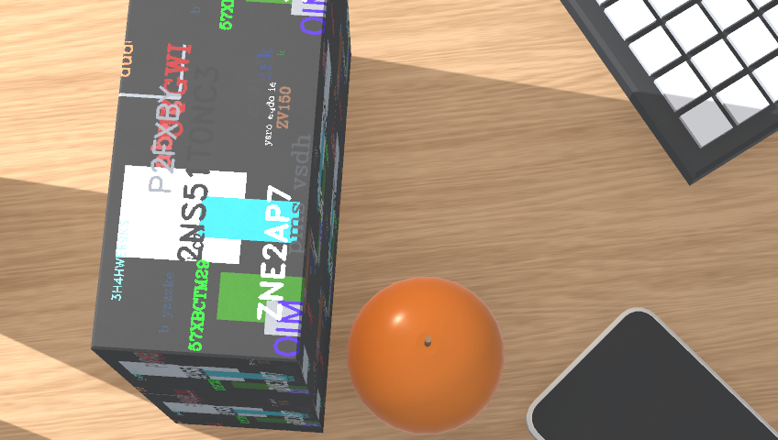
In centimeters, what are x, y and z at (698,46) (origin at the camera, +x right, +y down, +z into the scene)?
(13.3, -7.5, 67.7)

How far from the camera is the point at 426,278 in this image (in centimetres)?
62.5

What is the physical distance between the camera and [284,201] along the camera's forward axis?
0.472 meters

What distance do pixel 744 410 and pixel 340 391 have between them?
166 mm

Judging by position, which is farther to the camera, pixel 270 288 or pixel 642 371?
pixel 642 371

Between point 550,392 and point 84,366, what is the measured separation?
194 millimetres

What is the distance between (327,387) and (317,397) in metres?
0.068

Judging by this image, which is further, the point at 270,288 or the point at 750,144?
the point at 750,144

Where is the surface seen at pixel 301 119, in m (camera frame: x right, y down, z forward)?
(-0.027, -0.031, 0.479)

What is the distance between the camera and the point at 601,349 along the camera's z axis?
652 mm

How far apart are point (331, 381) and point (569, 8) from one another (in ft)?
0.633

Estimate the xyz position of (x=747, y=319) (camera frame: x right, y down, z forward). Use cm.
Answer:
(15.1, 4.2, 66.3)

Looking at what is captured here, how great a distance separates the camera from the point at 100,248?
0.670 metres

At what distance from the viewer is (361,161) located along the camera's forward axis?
67.9 cm

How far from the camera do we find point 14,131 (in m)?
0.682

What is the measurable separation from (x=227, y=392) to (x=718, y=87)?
26.3 cm

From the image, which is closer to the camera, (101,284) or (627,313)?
(101,284)

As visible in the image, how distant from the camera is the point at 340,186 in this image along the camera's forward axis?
669 millimetres

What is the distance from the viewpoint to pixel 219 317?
1.522 ft

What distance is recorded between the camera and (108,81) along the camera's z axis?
2.256ft
